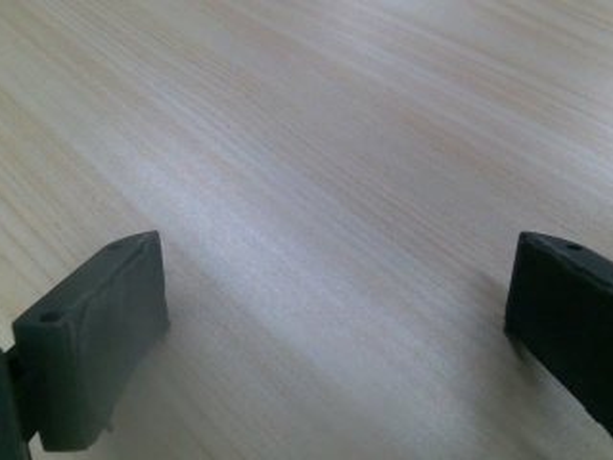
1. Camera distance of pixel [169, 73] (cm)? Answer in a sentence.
From the lens, pixel [169, 73] is about 14.2 centimetres away.
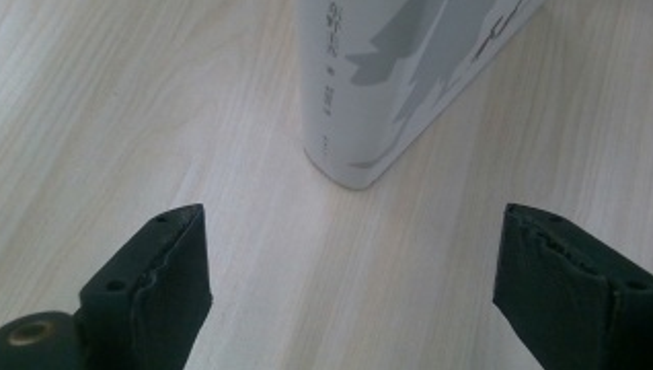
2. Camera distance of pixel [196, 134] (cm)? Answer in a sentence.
From the lens, pixel [196, 134] is about 21.1 centimetres away.
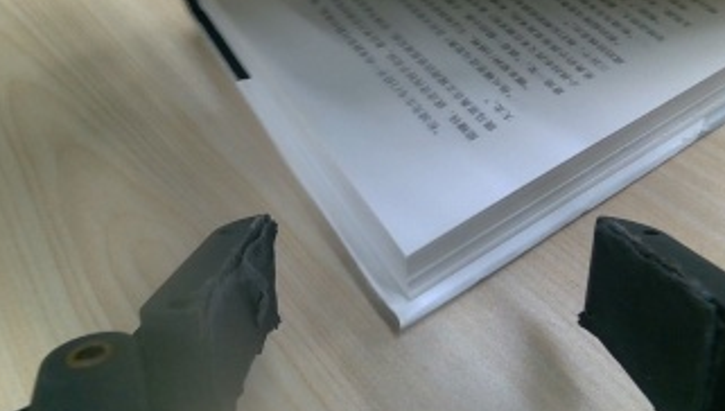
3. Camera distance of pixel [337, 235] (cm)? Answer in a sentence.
From the lens, pixel [337, 235] is about 14.1 centimetres away.
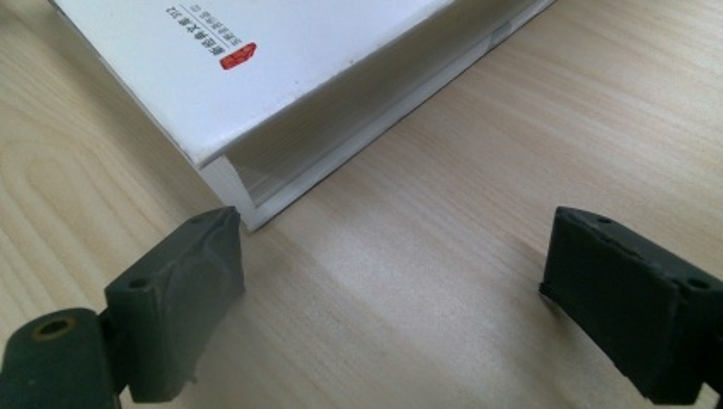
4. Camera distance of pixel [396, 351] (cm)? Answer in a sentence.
From the lens, pixel [396, 351] is about 9.4 centimetres away.
